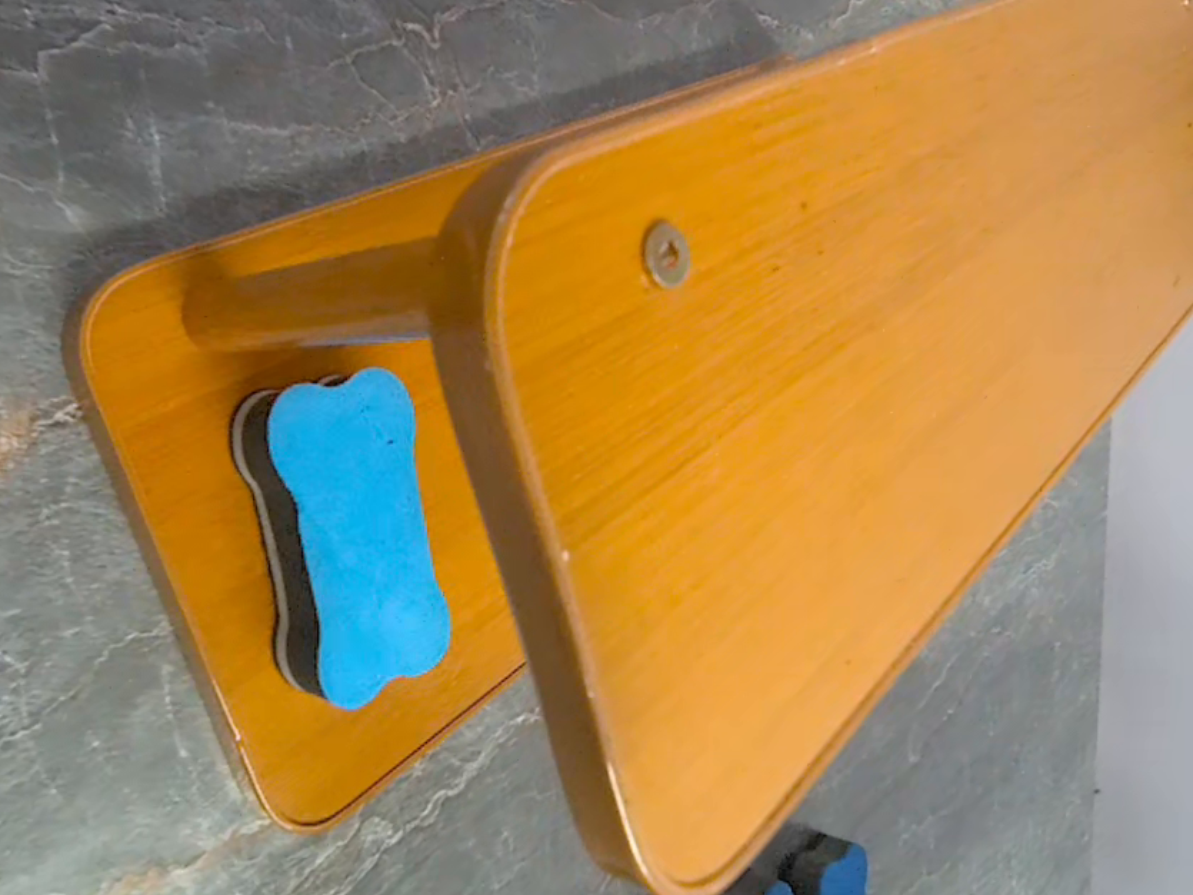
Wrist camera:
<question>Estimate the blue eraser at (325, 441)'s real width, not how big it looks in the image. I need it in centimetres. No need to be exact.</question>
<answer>4 cm</answer>
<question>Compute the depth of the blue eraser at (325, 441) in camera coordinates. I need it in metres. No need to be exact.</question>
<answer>0.22 m</answer>
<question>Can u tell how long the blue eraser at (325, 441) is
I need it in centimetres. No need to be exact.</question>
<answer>7 cm</answer>
